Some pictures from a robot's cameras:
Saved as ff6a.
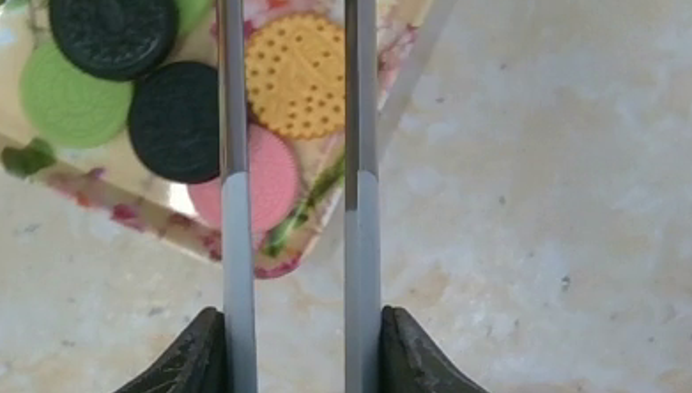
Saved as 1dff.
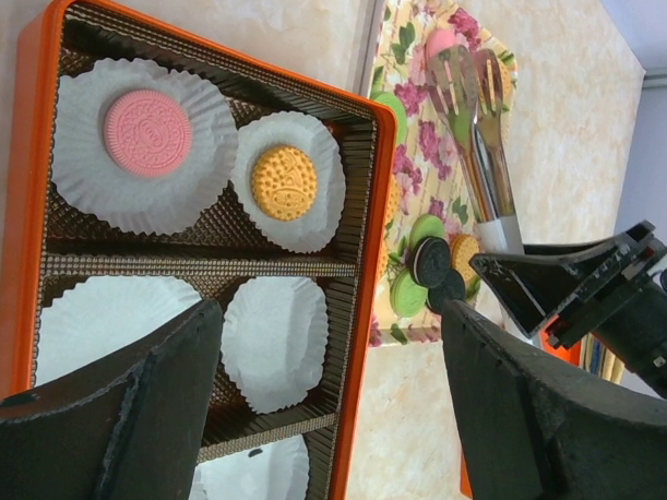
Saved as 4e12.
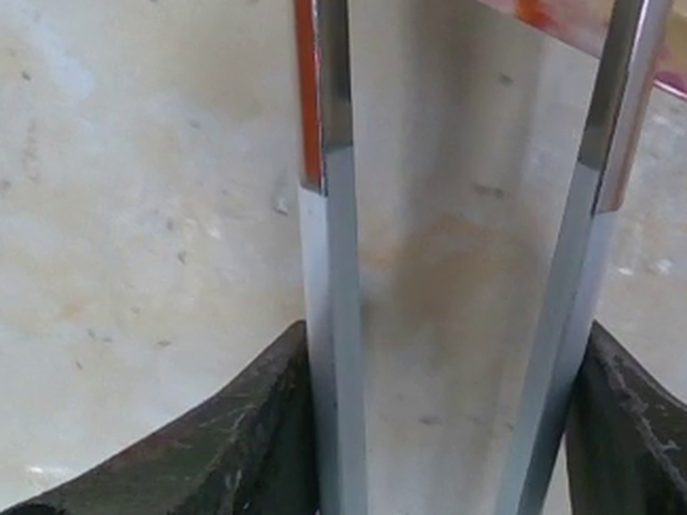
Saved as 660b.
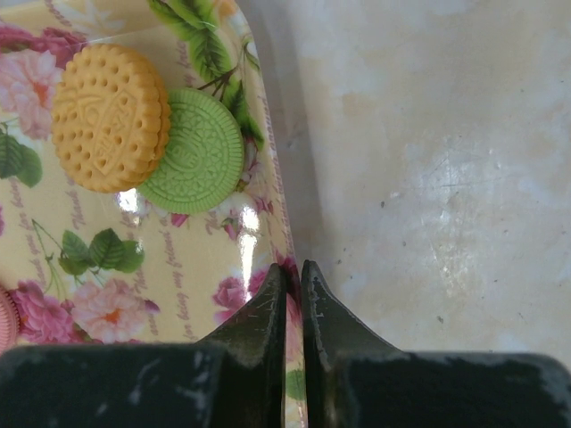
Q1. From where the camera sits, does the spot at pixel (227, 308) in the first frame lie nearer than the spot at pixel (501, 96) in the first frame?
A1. yes

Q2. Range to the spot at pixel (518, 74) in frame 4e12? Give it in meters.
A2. 0.14

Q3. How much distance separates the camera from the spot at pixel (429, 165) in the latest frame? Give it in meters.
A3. 0.14

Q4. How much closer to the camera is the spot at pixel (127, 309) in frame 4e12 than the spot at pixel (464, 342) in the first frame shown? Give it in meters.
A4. 0.16

